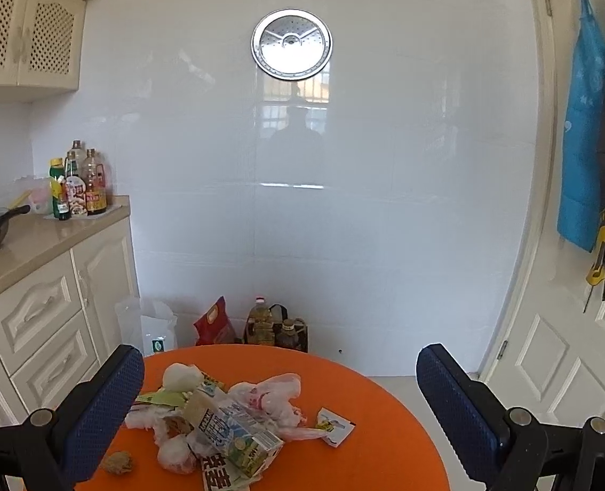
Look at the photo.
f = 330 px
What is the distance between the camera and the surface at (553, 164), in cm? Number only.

105

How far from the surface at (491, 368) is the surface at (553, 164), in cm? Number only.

105

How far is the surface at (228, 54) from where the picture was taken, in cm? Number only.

109

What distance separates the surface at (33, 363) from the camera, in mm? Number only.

683

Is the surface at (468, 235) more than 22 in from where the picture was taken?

yes

